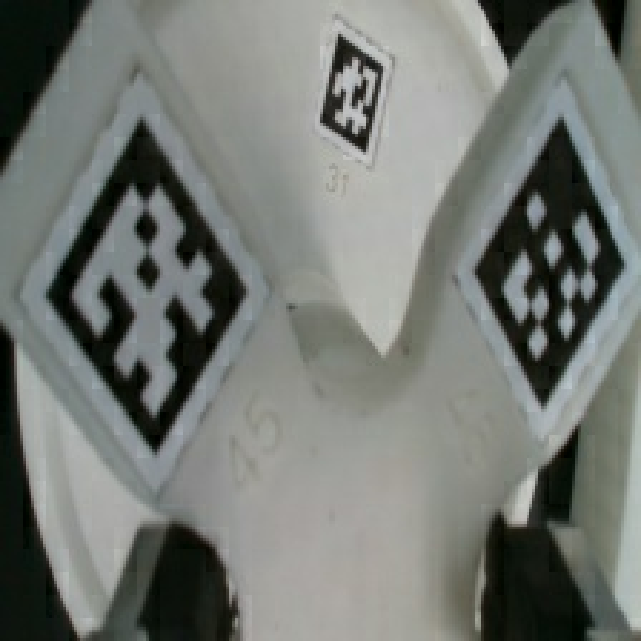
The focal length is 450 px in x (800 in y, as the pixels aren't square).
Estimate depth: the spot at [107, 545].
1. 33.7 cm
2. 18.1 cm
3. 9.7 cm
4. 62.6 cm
2
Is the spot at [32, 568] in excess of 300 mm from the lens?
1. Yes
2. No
2
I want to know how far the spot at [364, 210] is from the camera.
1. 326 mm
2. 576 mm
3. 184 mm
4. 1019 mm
3
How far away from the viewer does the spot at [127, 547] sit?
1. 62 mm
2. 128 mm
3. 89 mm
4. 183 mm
4
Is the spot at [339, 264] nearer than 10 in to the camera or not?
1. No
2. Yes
2
